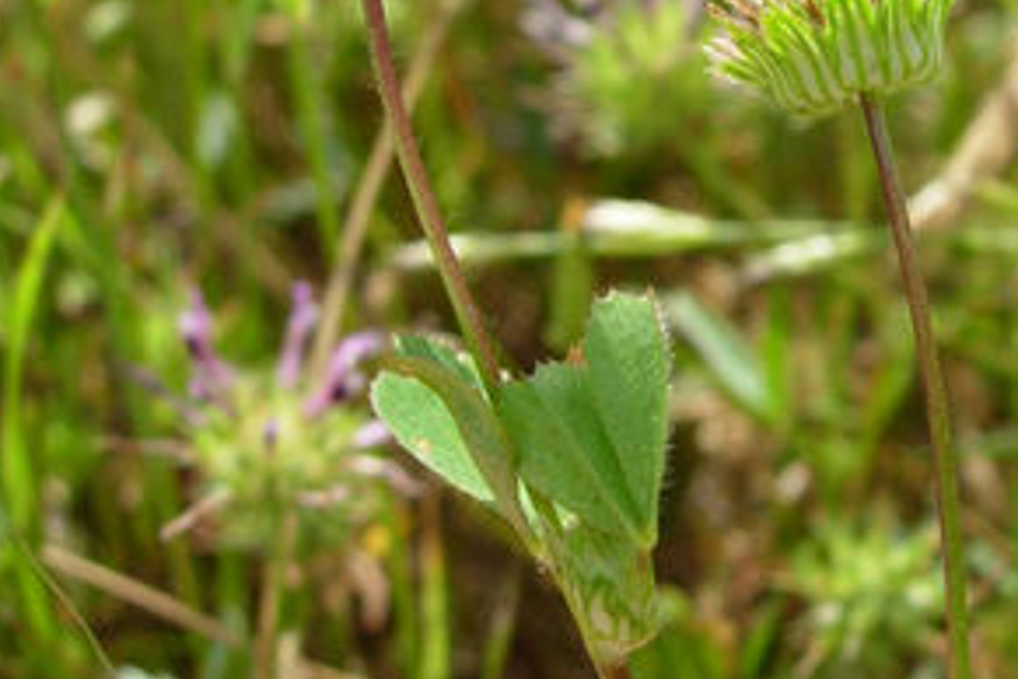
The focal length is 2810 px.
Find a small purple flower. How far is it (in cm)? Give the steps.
Pixel: (278, 435)
Edges: (197, 292), (306, 544)
Size in the image = sqrt((306 - 197)^2 + (544 - 292)^2) = 275 px
True size: about 1.9 cm
Depth = focal length * true size / size in the image = 2810 * 1.9 / 275 = 19.4 cm
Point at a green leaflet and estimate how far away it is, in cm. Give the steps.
Pixel: (599, 421)
Edges: (589, 523), (613, 295)
Size in the image = sqrt((613 - 589)^2 + (523 - 295)^2) = 229 px
True size: about 1.1 cm
Depth = focal length * true size / size in the image = 2810 * 1.1 / 229 = 13.5 cm
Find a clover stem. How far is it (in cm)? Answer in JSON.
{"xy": [407, 131], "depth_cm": 13.6}
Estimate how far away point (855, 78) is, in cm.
13.8
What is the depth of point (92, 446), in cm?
22.2
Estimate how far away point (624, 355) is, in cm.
14.2
